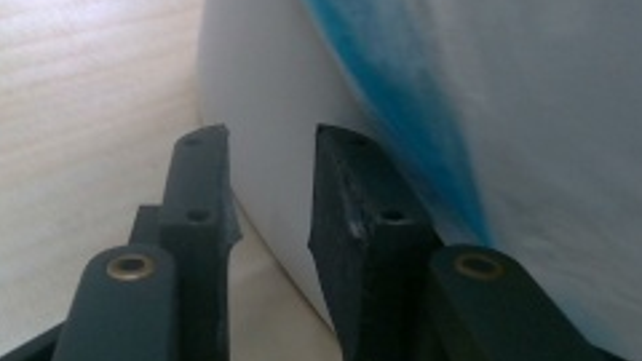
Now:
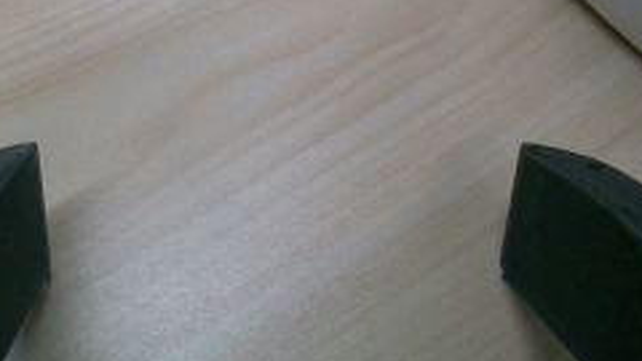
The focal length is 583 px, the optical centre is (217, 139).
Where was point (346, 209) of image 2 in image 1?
out of view
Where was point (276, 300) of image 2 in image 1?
out of view
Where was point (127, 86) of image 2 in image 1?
out of view
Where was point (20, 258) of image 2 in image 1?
on the gripper
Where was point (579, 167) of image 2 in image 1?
on the gripper
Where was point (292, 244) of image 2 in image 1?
out of view
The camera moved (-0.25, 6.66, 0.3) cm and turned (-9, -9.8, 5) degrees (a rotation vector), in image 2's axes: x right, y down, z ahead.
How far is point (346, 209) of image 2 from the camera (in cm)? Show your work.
Same point in image 1: out of view, so can't triangulate
Depth ≈ 11.0 cm
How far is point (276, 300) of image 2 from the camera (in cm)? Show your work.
Same point in image 1: out of view, so can't triangulate
Depth ≈ 10.2 cm
